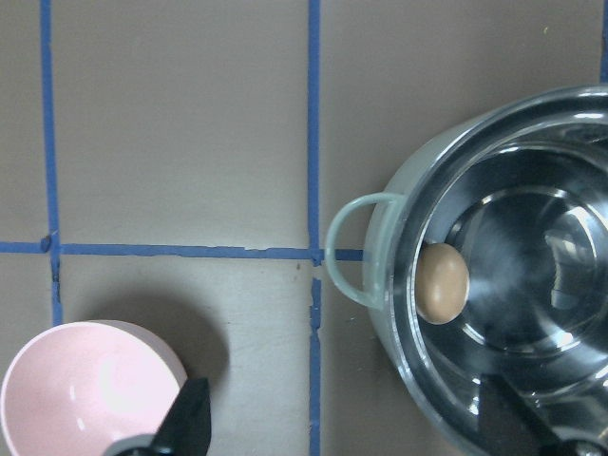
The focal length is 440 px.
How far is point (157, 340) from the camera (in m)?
0.360
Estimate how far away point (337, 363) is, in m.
0.396
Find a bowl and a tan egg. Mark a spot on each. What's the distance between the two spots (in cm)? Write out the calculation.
Bowl: at (89, 385), depth ≈ 40.0 cm
Tan egg: at (442, 271), depth ≈ 30.7 cm
Offset across the image ≈ 31.3 cm
Depth offset = 40.0 − 30.7 = 9.3 cm
Straight-line distance = √(offset across the image² + depth offset²) = √(31.3² + 9.3²) = 32.7 cm
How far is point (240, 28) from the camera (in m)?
0.381
